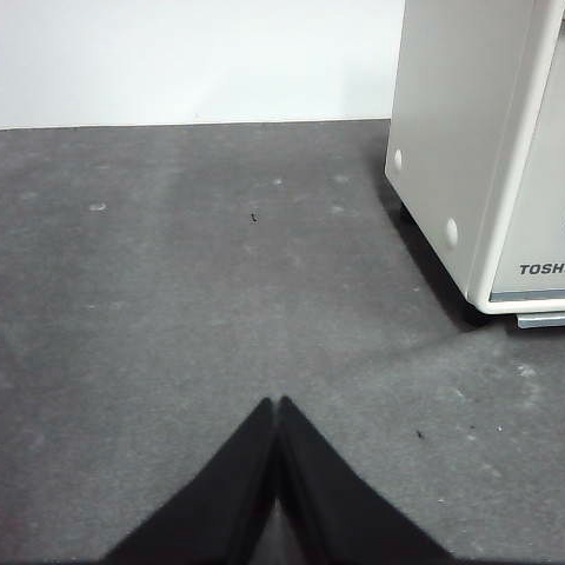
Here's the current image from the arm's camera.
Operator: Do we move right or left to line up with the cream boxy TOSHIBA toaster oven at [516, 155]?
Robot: It's right for the cream boxy TOSHIBA toaster oven at [516, 155].
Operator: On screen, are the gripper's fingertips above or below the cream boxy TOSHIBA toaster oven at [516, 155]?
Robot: In the image, the gripper's fingertips are below the cream boxy TOSHIBA toaster oven at [516, 155].
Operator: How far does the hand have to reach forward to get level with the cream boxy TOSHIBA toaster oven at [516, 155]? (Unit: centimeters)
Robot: 15.8 cm in the pointing direction.
